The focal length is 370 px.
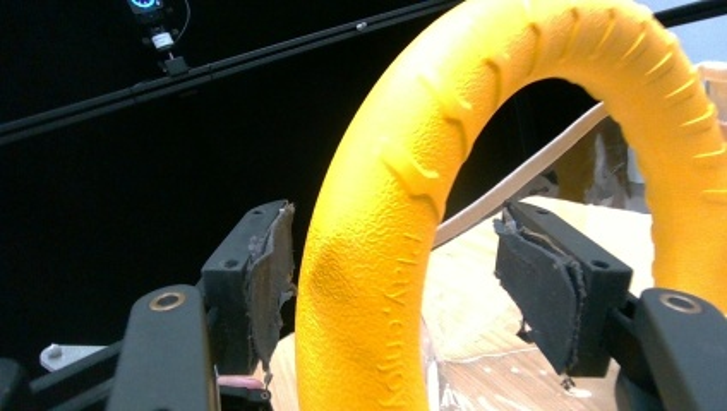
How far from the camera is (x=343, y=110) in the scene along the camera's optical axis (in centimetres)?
113.4

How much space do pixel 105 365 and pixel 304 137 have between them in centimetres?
106.8

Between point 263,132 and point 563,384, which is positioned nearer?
point 563,384

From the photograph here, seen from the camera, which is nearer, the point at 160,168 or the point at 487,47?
the point at 487,47

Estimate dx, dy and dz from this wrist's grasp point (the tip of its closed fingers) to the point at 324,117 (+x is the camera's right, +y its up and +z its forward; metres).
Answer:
(-0.122, 0.268, 0.999)

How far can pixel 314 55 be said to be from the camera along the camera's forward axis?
41.64 inches

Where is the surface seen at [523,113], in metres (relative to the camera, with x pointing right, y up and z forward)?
(0.564, 0.320, 1.302)

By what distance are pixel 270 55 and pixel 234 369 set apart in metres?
1.023

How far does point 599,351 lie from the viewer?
0.075 m

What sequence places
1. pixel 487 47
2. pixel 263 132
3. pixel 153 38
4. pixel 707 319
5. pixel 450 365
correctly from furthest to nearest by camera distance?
pixel 263 132
pixel 153 38
pixel 450 365
pixel 487 47
pixel 707 319

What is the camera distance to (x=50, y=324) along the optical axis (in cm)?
91.4

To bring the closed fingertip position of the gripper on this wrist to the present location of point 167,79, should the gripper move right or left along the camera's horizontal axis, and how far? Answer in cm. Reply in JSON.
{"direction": "left", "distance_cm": 47.6}

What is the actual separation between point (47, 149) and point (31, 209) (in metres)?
0.146

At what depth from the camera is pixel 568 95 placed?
1.194 meters

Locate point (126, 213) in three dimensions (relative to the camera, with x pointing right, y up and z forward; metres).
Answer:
(-0.602, -0.021, 0.942)

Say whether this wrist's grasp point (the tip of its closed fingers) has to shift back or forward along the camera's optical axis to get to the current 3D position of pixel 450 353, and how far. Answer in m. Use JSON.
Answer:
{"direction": "forward", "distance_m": 0.247}

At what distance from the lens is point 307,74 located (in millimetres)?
1061

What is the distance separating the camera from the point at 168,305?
66 millimetres

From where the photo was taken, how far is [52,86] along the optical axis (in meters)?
0.827

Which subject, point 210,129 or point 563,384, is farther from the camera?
point 210,129

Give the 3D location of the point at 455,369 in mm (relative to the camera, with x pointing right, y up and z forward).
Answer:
(85, -151, 340)

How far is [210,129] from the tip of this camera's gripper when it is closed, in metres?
0.986

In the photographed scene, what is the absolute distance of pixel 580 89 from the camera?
3.808 ft

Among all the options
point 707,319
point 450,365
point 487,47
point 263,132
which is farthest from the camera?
point 263,132

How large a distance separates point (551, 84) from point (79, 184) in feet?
4.533

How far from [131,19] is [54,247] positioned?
575 mm

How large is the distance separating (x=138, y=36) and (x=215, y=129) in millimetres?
269
